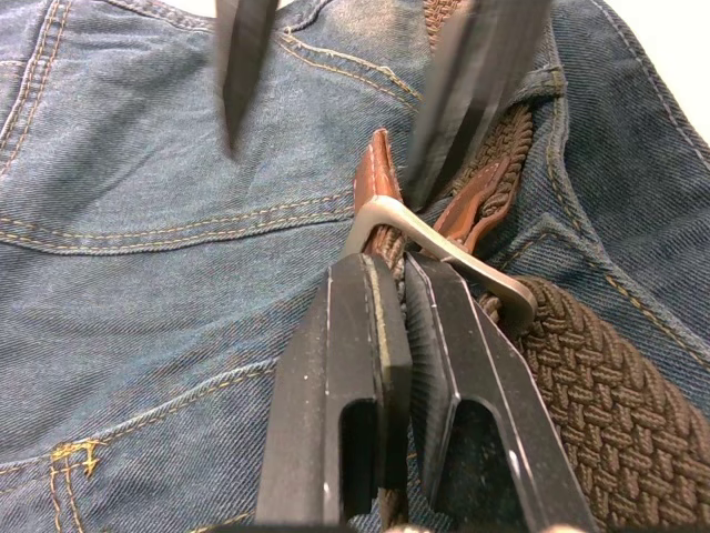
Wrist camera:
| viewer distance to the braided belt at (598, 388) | 82 mm. |
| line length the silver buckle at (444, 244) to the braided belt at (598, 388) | 40 mm. |
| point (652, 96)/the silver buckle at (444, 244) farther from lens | Point (652, 96). |
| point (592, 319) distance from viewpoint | 89 mm. |
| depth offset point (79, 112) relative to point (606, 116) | 66 mm. |
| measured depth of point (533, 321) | 93 mm. |
